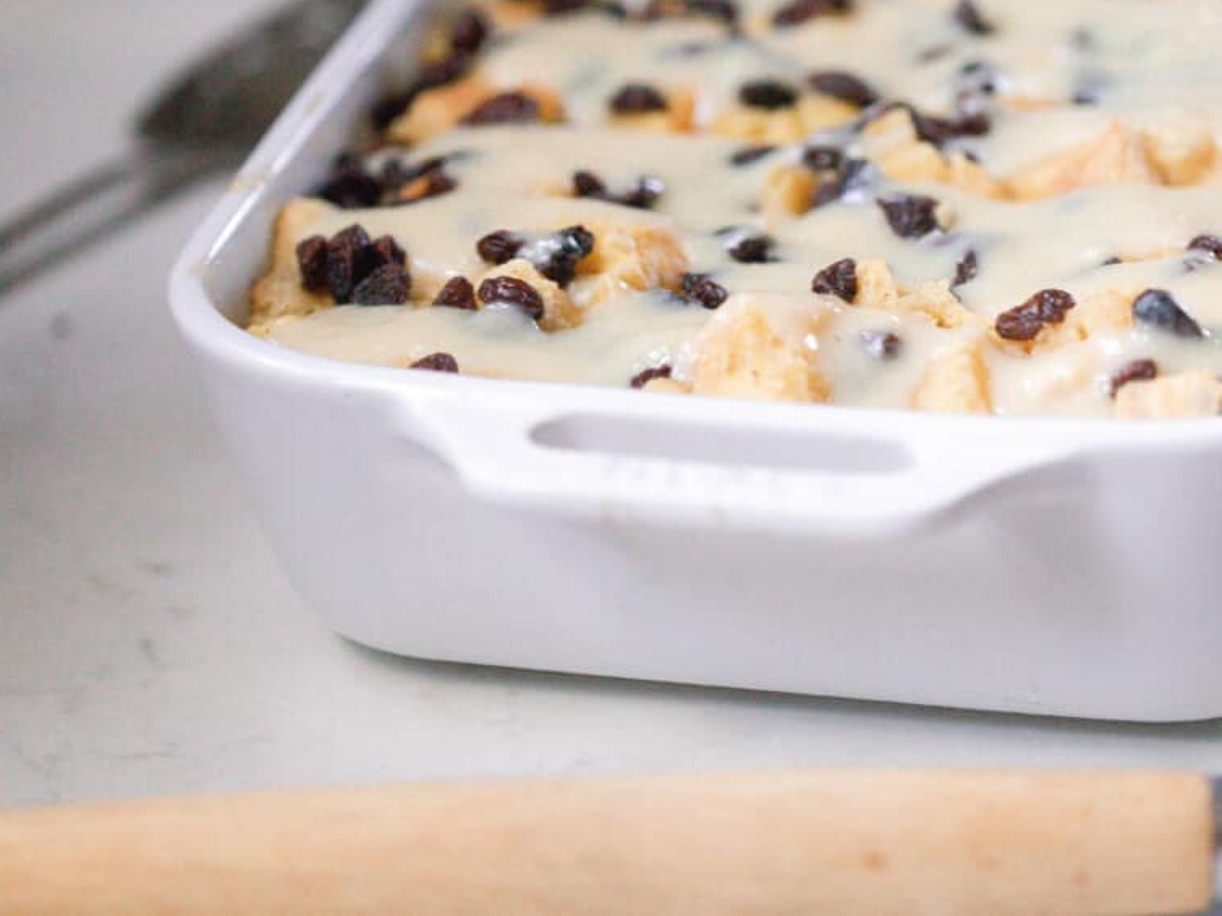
sensor-to-baking dish handle seen at (709, 468) distance: 18.4 in
real distance the sourdough bread pudding seen at (926, 141) to the baking dish handle seen at (709, 468): 4.7 in
distance between the spot at (848, 520) and the spot at (1073, 714): 2.8 in
nearer to lens (the sourdough bread pudding / the spot at (848, 520)): The spot at (848, 520)
the spot at (1073, 714) z-depth: 20.0 in
depth at the spot at (717, 80): 23.7 in
